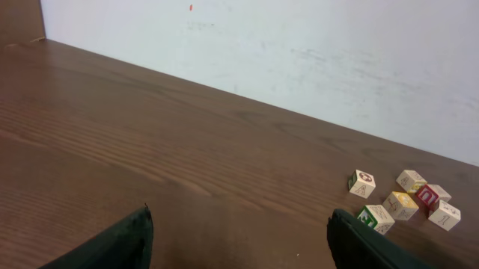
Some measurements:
- Measuring the gap starting at the cream cube near (401,208) and ending at the gripper, which direction would the ruler point, from the camera's view, right or left?
- left
- Pulling the whitish block near (444,214) toward the side edge of the photo it's closest to: left or right?
- right
- From the camera's perspective, should a hand pushing the whitish block near (444,214) sideways away from the gripper start on its right or left side?
- left
